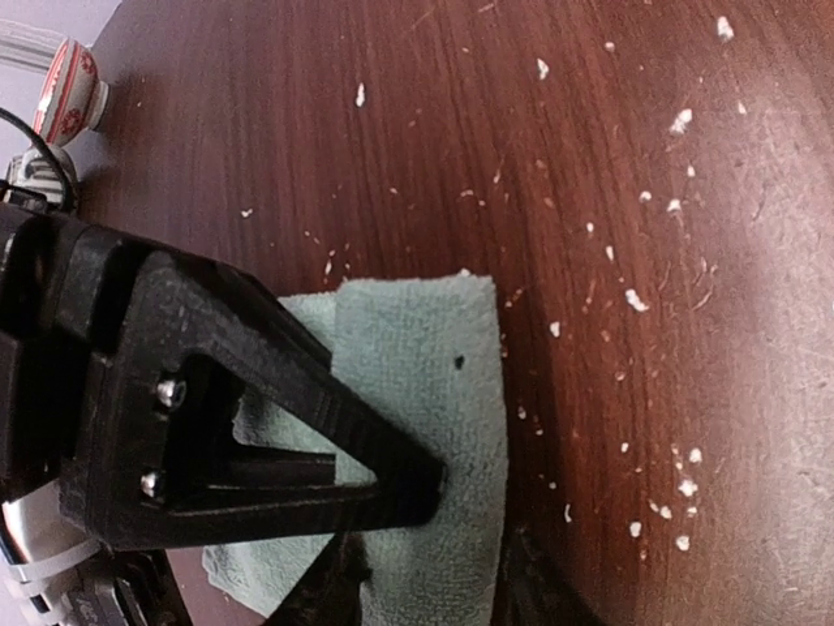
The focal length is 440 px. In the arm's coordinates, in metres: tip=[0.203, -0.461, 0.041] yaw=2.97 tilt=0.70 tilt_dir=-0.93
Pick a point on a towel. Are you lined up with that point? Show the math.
Towel: at (415, 346)
Spot straight below the gripper: (432, 553)
Offset right in the image ≈ -0.004 m
Offset up in the image ≈ 0.049 m
Image right, in the arm's axes = (cos(yaw), sin(yaw)) = (cos(2.97), sin(2.97)) = (-0.985, 0.171)
Image up, in the arm's axes = (-sin(yaw), cos(yaw)) = (-0.171, -0.985)
Move = offset right * image right + offset up * image up = -0.004 * (-0.985, 0.171) + 0.049 * (-0.171, -0.985) = (-0.004, -0.049) m
Target = tip + move = (0.203, -0.461) + (-0.004, -0.049) = (0.199, -0.510) m
Length of the move = sqrt((-0.004)^2 + (-0.049)^2) = 0.049 m
Lined up (within 0.02 m)? 0.049 >= 0.02, so no
